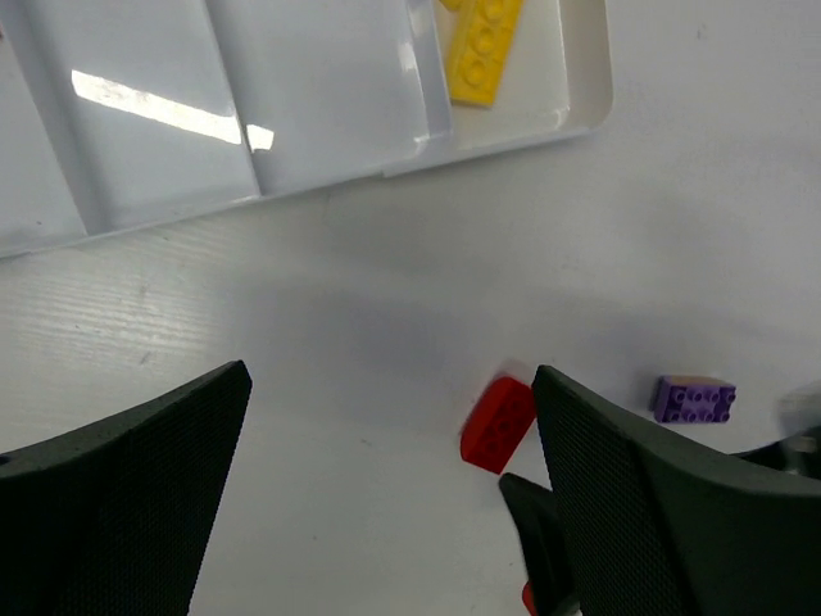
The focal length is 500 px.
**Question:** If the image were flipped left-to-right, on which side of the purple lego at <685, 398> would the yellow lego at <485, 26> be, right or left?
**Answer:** right

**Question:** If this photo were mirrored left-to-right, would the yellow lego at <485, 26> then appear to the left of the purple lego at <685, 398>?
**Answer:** no

